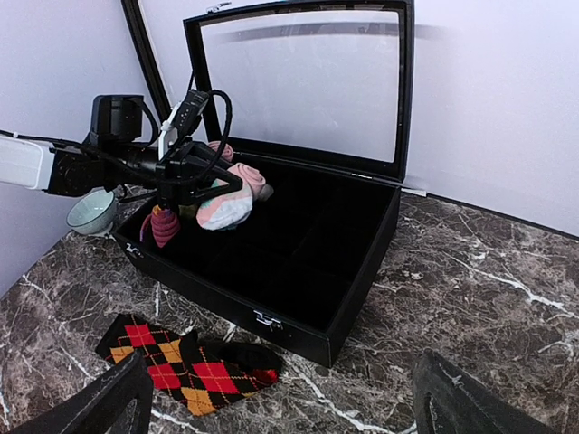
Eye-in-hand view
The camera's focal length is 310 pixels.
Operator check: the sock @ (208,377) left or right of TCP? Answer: left
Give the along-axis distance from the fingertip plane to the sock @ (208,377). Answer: It's 12.7 centimeters.
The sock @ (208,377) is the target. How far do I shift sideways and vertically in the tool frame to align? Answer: Move the gripper 7.7 centimeters left and 18.9 centimeters down.
